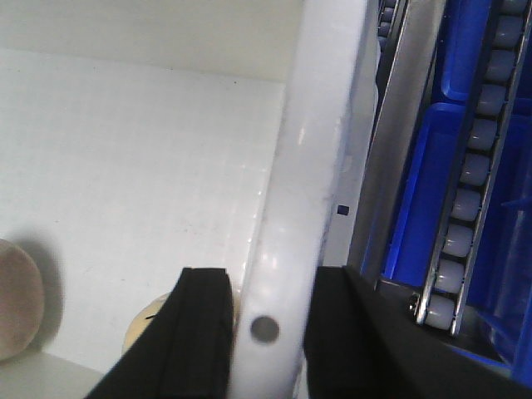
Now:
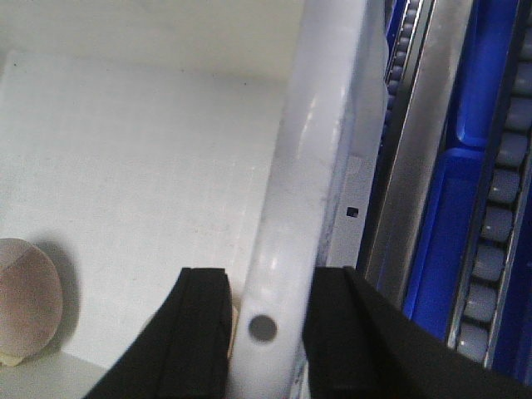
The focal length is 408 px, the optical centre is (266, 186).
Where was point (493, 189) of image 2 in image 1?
[472, 137]
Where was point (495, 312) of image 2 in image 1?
[471, 248]
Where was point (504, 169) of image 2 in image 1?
[484, 119]
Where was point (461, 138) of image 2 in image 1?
[446, 93]
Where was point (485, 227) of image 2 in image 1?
[465, 172]
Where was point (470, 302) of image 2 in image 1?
[449, 240]
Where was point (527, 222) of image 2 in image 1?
[502, 167]
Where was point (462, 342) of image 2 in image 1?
[441, 276]
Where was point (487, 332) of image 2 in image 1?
[463, 265]
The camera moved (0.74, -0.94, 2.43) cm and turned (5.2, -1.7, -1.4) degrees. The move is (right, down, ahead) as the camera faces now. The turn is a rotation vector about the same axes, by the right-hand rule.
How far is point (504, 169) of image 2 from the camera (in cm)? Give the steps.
Match in image 1: (484, 119)
Lens distortion: small
With the camera's turn undone = (484, 119) rotated by (-5.2, 1.7, 1.4) degrees = (499, 161)
Disparity in y = 161 - 169 = -8 px, too small to triangulate
Depth ≈ 38.9 cm
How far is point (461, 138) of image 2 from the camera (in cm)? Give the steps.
Match in image 1: (446, 93)
Lens distortion: small
With the camera's turn undone = (446, 93) rotated by (-5.2, 1.7, 1.4) degrees = (459, 135)
Disparity in y = 135 - 138 = -3 px, too small to triangulate
Depth ≈ 78.5 cm
